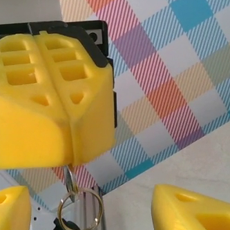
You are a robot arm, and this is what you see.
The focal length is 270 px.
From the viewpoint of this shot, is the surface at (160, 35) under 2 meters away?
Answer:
yes
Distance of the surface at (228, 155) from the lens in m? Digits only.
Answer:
0.639
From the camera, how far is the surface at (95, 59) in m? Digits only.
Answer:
0.108
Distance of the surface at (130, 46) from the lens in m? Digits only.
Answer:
0.720
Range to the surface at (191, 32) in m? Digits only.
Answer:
0.731
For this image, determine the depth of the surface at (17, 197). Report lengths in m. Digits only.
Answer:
0.081
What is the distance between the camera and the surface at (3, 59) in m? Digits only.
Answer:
0.099
